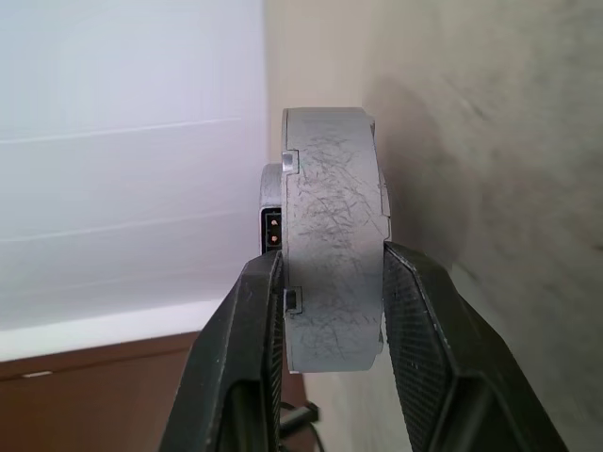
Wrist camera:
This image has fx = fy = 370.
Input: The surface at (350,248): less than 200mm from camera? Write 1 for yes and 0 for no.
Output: 1
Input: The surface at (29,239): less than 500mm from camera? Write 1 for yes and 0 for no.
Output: 0
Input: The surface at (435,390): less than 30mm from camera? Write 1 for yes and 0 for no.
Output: 0
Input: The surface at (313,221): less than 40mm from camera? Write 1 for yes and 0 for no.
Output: 0
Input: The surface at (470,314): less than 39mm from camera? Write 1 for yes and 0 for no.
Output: 0
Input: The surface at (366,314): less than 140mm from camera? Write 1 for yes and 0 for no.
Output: 1
